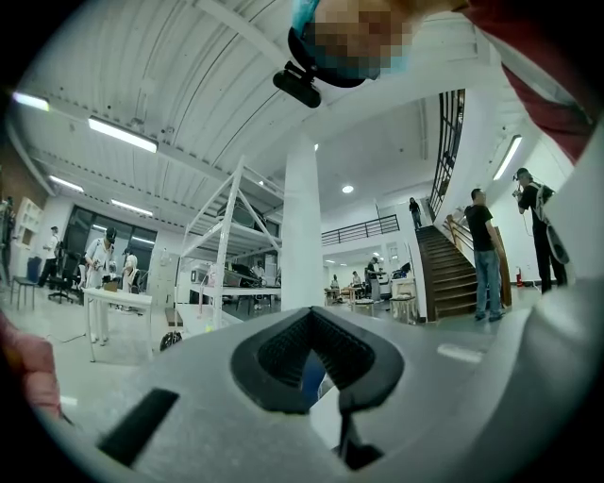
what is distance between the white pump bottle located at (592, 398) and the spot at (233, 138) I can't answer that: there isn't a white pump bottle in the photo.
Is a white pillar in the frame? True or false? True
How far does the spot at (194, 141) lie from the point of view of this shot? About 1.63m
Say the depth of the spot at (295, 137). About 1.36m
